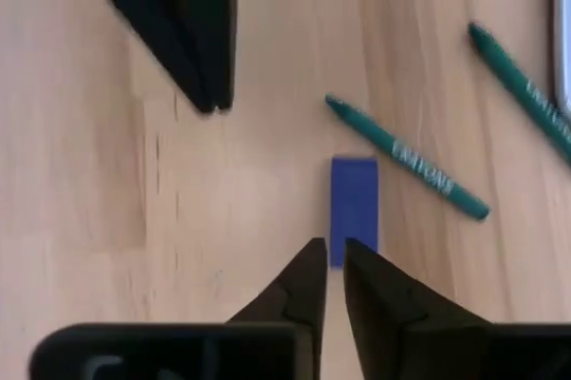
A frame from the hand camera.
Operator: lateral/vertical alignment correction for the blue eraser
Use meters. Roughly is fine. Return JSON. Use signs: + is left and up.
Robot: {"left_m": -0.01, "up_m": 0.00}
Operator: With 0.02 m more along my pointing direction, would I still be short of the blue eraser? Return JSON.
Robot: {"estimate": true}
